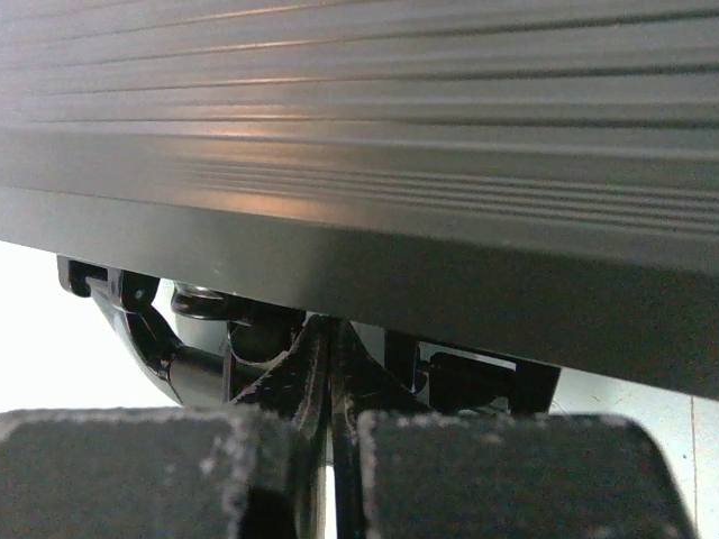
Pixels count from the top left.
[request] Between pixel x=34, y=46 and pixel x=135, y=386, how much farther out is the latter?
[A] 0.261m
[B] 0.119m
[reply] B
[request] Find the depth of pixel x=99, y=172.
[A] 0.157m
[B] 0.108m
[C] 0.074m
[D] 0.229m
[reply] C
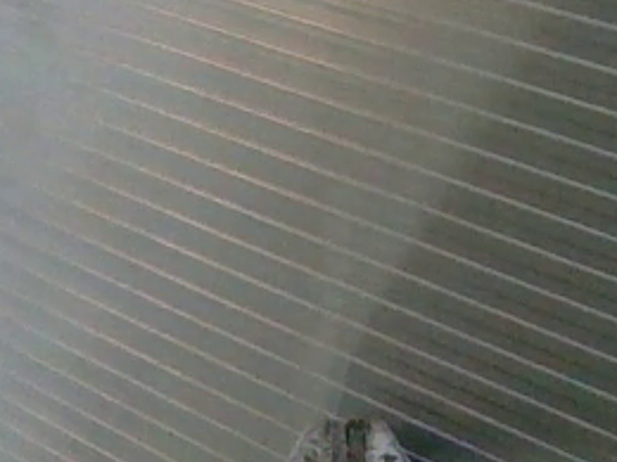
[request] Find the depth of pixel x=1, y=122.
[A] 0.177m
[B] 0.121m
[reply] A
